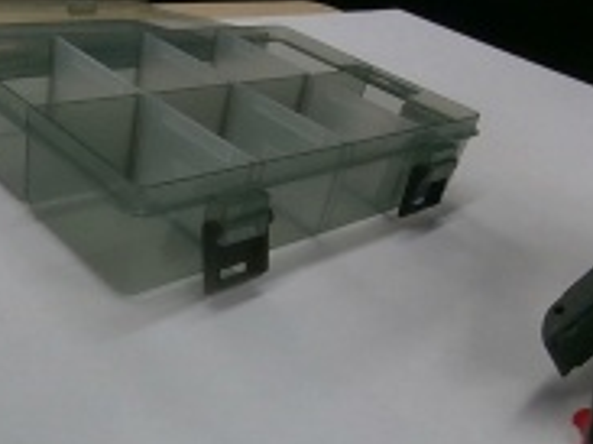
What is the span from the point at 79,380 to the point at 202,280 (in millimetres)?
66

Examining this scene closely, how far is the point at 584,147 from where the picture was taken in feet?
1.56

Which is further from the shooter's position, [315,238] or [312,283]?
[315,238]

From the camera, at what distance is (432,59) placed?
1.895ft

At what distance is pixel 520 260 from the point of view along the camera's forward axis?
0.32 metres

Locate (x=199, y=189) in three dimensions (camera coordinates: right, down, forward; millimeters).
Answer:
(-29, -10, 210)

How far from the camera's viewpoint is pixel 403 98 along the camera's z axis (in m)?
0.35

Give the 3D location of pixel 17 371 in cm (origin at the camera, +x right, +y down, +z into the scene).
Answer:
(-7.4, 4.0, 17.7)

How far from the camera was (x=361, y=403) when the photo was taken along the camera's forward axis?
20.6 cm

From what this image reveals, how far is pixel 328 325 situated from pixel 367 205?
7.9cm

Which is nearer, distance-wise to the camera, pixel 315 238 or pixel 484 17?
pixel 315 238

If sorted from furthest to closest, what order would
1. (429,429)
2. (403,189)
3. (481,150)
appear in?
(481,150) > (403,189) > (429,429)

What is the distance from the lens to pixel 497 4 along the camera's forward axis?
3.775ft

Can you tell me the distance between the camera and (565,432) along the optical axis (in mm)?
221

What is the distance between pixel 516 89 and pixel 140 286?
16.28 inches

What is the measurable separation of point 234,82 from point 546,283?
5.92 inches

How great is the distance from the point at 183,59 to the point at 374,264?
0.13m

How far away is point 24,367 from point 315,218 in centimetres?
13.2

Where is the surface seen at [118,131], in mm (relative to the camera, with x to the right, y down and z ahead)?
(-67, -34, 260)

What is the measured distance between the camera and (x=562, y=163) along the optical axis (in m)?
0.44

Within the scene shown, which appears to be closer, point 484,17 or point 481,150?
point 481,150

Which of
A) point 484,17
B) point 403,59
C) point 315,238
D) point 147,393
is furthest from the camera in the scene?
point 484,17

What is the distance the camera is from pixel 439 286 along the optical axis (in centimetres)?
27.7
